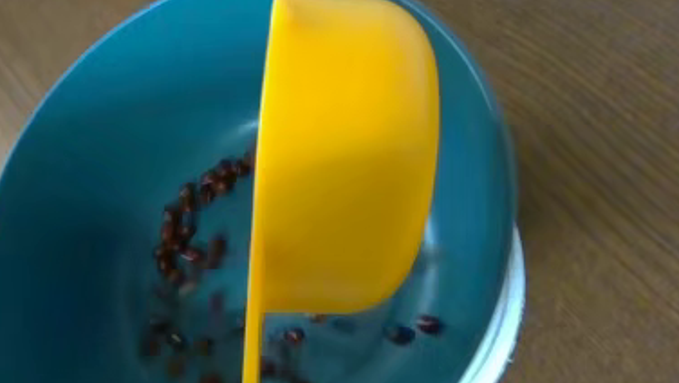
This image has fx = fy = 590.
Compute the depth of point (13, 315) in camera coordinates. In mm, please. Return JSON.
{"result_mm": 181}

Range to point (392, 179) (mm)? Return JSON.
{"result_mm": 103}

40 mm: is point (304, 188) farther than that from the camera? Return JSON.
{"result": true}

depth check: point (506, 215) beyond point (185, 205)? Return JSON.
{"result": false}

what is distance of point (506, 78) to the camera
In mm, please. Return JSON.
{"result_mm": 271}

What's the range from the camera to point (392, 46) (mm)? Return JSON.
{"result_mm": 110}

